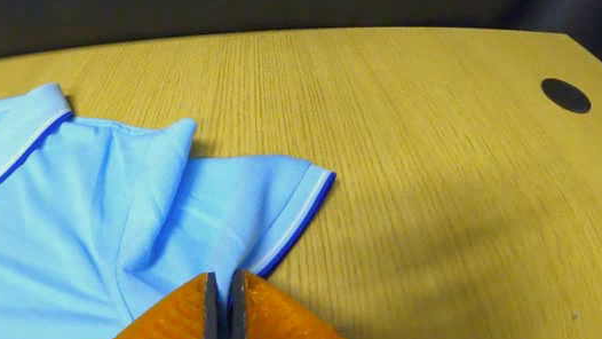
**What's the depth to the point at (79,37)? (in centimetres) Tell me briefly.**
29.8cm from the camera.

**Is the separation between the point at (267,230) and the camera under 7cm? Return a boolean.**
False

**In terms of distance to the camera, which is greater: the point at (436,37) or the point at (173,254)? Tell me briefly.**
The point at (436,37) sits farther back.

